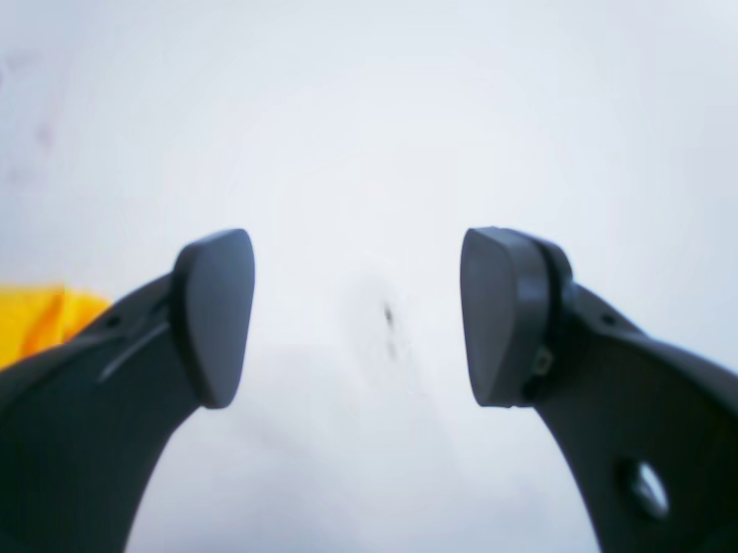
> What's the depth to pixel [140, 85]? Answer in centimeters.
~30.4 cm
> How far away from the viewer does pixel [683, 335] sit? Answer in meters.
~0.151 m
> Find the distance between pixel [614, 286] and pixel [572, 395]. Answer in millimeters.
~105 mm
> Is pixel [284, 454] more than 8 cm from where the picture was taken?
yes
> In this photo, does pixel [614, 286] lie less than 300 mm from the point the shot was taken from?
yes
